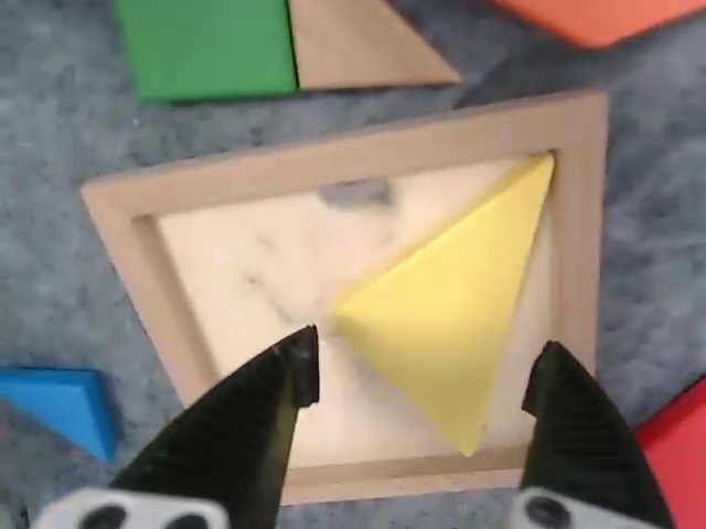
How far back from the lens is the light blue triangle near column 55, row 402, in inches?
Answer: 6.0 in.
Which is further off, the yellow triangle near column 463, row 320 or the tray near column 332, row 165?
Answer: The yellow triangle.
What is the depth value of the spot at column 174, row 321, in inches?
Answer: 5.6 in.
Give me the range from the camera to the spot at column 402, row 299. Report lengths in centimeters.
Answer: 13.7 cm.
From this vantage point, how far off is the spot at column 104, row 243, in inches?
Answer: 5.2 in.
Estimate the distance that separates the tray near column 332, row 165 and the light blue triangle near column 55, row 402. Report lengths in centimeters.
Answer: 11.5 cm.
